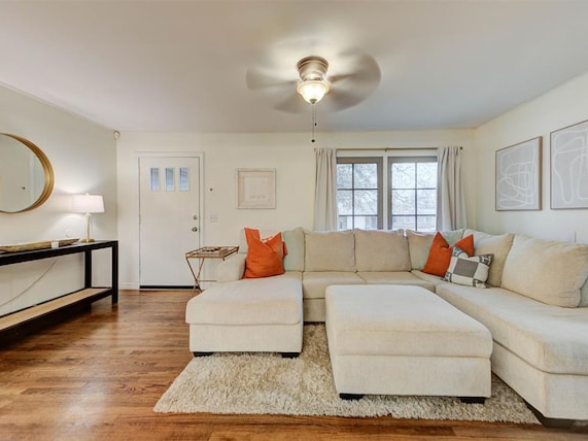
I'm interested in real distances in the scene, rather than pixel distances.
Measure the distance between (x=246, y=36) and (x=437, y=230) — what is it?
3325mm

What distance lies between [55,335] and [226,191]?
238 centimetres

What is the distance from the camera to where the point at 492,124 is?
311cm

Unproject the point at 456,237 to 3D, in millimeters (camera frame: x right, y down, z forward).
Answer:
(1980, 209, 2903)

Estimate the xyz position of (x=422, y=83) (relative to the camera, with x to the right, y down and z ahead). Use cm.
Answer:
(120, -127, 224)

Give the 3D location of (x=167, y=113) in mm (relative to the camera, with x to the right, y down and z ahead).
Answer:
(-1516, -1283, 3030)

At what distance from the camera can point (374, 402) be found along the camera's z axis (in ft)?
4.75

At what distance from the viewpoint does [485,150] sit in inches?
129

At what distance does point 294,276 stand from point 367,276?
2.68ft

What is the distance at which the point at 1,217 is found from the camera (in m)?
2.47

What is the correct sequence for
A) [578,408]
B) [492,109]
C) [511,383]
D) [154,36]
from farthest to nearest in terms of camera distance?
[492,109]
[154,36]
[511,383]
[578,408]

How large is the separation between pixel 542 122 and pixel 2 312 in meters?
5.65

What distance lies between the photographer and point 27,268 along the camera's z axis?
2671mm

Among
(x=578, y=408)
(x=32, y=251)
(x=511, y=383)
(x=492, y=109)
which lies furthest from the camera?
(x=492, y=109)

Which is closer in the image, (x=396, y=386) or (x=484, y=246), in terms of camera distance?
(x=396, y=386)

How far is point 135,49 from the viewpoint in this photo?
1844 millimetres

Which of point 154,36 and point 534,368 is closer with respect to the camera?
point 534,368

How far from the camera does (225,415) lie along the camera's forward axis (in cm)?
140

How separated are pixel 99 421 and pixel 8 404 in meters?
0.66

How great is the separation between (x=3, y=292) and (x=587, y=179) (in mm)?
5394

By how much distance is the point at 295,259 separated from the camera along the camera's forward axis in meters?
3.00

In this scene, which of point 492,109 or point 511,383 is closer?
point 511,383

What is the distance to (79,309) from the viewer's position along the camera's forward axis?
294 centimetres
